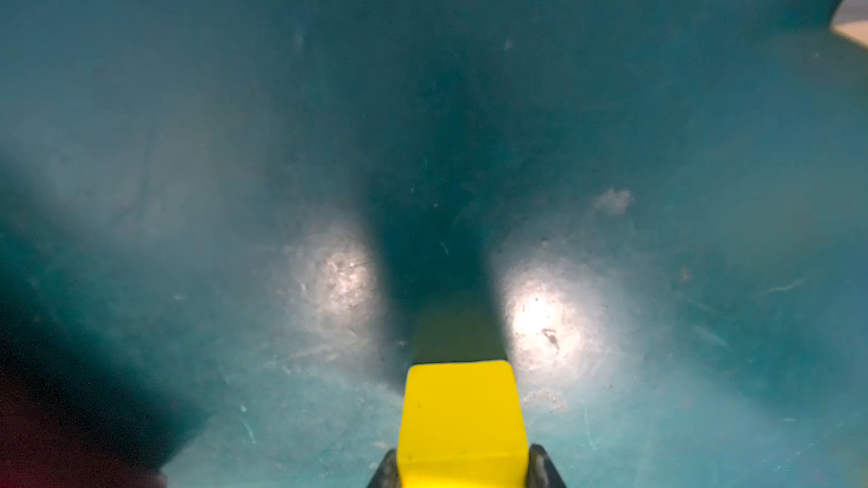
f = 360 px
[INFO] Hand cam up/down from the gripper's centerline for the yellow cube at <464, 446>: Up
